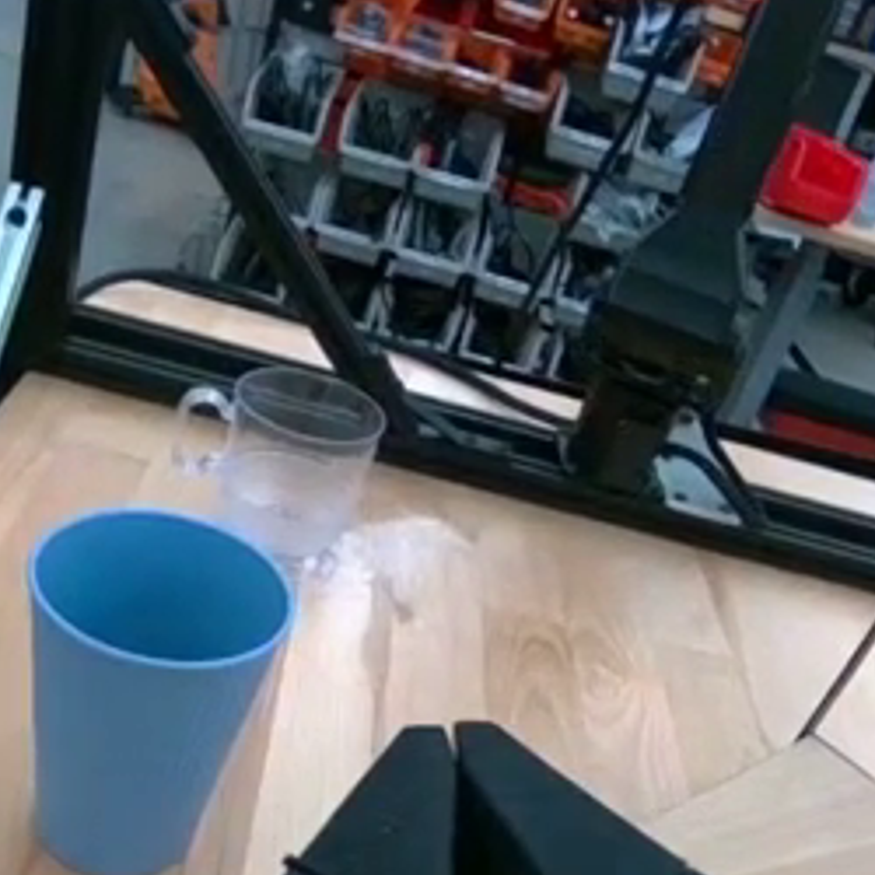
Query: Length of the blue cup at x=162, y=600 in centimeters?
Result: It's 11.9 cm long.
Query: Could you tell me the width of the blue cup at x=162, y=600 in centimeters?
Result: Around 6.7 cm, I'd say.
